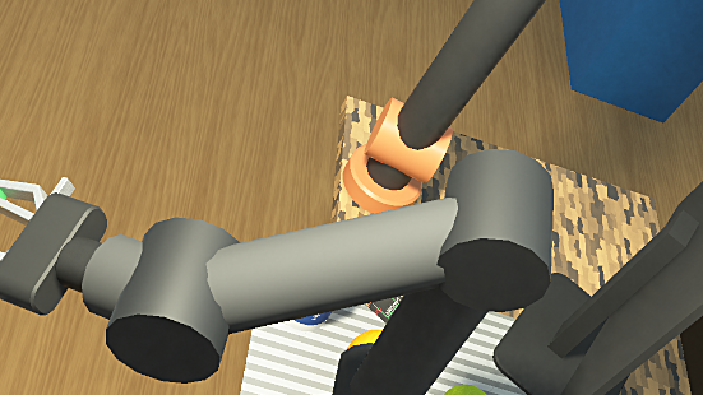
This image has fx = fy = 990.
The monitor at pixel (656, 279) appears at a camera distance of 1.141 m.
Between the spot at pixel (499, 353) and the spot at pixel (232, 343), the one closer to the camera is the spot at pixel (499, 353).
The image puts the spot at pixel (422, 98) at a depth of 1.211 m.
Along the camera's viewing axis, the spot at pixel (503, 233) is 0.732 m out.
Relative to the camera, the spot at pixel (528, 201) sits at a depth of 0.762 m.
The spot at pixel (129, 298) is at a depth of 0.743 m.
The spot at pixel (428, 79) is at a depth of 1.194 m.
